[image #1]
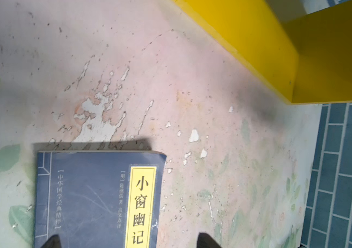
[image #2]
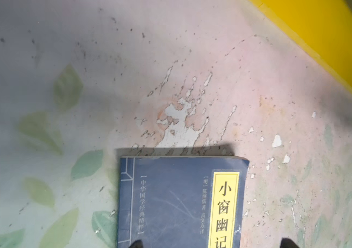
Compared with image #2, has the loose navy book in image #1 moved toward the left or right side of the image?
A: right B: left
B
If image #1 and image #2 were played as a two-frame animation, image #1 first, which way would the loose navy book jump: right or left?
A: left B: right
B
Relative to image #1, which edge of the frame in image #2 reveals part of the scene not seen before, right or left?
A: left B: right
A
